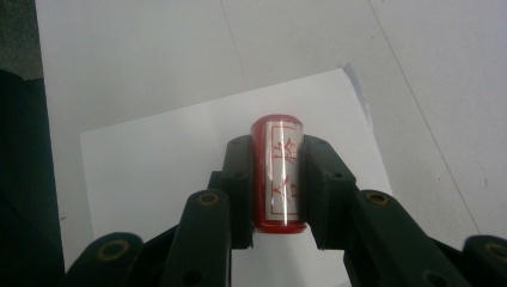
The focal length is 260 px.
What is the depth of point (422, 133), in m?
0.14
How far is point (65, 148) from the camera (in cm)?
13.2
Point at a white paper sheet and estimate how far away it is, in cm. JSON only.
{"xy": [152, 157], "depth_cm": 13.3}
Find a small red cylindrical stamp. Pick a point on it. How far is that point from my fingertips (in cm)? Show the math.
Where the fingertips would meet: at (273, 158), depth ≈ 11.2 cm
Small red cylindrical stamp: at (276, 128), depth ≈ 9.8 cm
Forward = object depth − fingertip depth = 9.8 − 11.2 = -1.4 cm
Right of the fingertips ≈ 0.0 cm
Down from the fingertips ≈ -1.2 cm
Straight-line distance = √(forward² + right² + down²) = √((-1.4)² + 0.0² + (-1.2)²) = 1.8 cm
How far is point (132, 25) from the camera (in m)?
0.15
